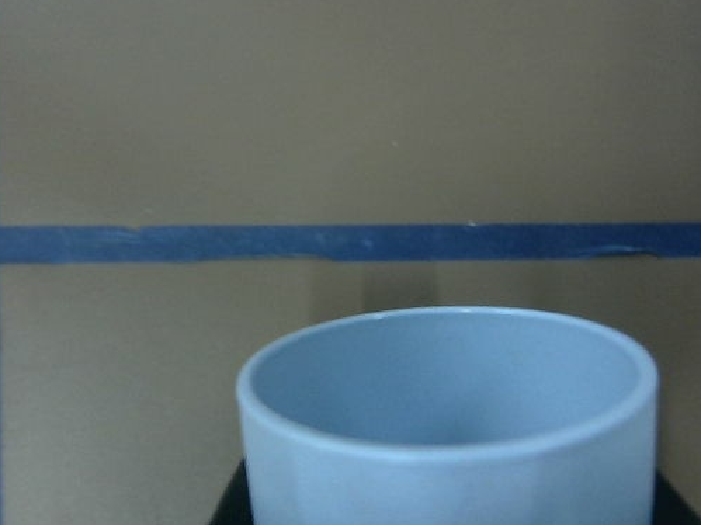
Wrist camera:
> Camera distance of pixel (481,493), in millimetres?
Somewhere near 102 millimetres.
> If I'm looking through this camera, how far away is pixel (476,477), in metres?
It's 0.102 metres away.
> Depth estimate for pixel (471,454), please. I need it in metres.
Roughly 0.101 metres from the viewpoint.
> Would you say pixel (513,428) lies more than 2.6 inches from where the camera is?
Yep.
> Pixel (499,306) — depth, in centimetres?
It's about 17.7 centimetres away.
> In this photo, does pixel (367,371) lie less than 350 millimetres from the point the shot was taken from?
Yep.
